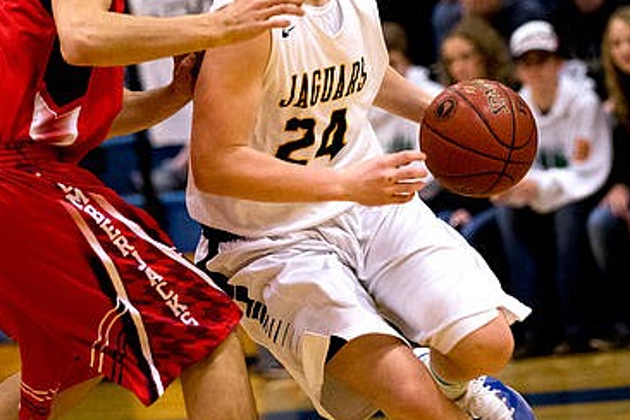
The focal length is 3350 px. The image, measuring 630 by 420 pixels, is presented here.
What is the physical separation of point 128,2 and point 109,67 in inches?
434

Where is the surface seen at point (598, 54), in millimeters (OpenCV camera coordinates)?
(1457, -802, 17195)

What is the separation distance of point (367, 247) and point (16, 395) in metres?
0.99

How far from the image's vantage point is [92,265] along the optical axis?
7552mm

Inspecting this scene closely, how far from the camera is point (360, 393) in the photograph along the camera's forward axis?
8112 mm

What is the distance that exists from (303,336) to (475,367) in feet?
1.41

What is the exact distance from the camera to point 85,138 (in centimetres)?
803

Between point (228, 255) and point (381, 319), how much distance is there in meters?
0.52

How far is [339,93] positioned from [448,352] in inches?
28.7

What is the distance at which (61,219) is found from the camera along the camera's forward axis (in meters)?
7.61

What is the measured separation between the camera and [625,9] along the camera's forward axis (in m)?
16.3

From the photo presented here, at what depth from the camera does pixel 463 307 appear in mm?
8076

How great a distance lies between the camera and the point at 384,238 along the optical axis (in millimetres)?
8413

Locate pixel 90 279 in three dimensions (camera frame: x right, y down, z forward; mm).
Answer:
(-506, 157, 7541)

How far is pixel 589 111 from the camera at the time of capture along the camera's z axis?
16292 millimetres

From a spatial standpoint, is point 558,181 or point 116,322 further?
point 558,181

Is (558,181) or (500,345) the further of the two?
(558,181)

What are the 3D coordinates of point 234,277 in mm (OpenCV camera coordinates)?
(-201, 170, 8388)

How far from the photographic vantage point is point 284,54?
8078 millimetres

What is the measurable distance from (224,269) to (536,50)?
791 centimetres

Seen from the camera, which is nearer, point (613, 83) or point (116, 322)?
point (116, 322)
